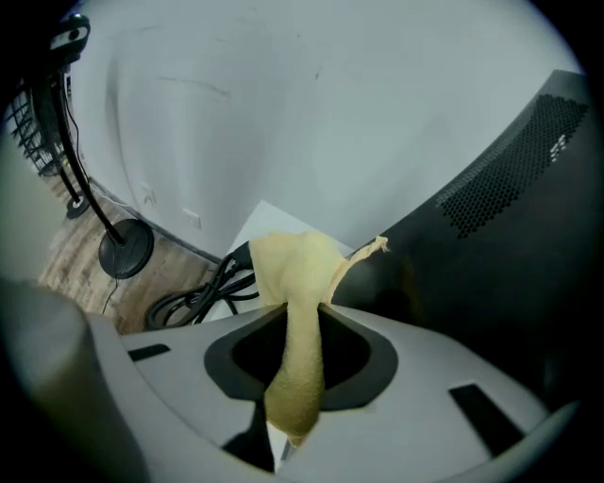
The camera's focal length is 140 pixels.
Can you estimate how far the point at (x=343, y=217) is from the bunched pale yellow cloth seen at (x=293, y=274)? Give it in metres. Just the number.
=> 0.341
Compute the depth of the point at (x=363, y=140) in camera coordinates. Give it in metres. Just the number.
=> 0.267
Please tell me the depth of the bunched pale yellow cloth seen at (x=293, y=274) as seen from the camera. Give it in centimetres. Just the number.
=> 11.8
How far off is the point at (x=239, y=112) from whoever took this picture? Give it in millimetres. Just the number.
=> 254
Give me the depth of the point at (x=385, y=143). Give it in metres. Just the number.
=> 0.262
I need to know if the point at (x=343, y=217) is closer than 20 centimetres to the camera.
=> nope
